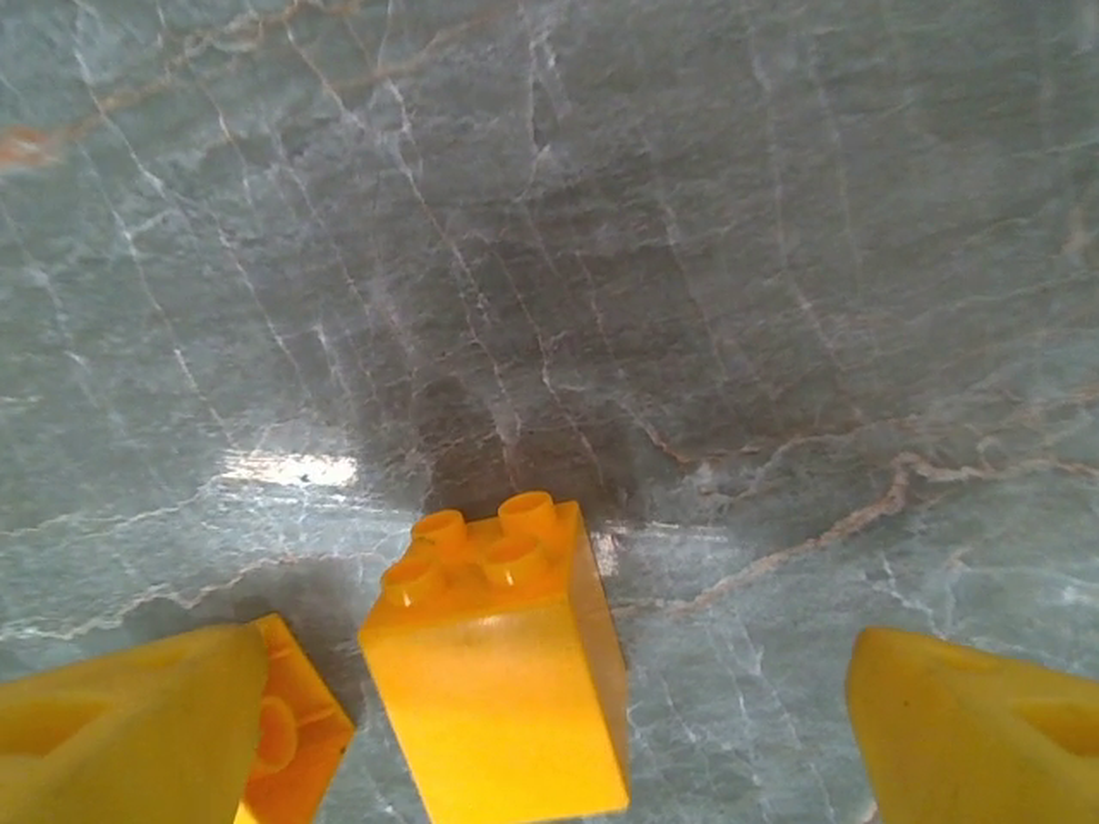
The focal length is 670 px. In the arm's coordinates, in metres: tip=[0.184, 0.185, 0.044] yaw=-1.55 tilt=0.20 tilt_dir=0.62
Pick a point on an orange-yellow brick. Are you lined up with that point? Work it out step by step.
Orange-yellow brick: at (486, 636)
Where the gripper would land: (559, 655)
Offset right in the image ≈ -0.010 m
Offset up in the image ≈ 0.003 m
Image right, in the arm's axes = (cos(yaw), sin(yaw)) = (cos(-1.55), sin(-1.55)) = (0.021, -1.000)
Image up, in the arm's axes = (-sin(yaw), cos(yaw)) = (1.000, 0.021)
Move = offset right · image right + offset up · image up = -0.010 · (0.021, -1.000) + 0.003 · (1.000, 0.021) = (0.003, 0.010) m
Goal = tip + move = (0.184, 0.185) + (0.003, 0.010) = (0.187, 0.195) m
Distance to move = √(0.003² + 0.010²) = 0.010 m
Lined up (within 0.02 m)? 0.010 < 0.02, so yes
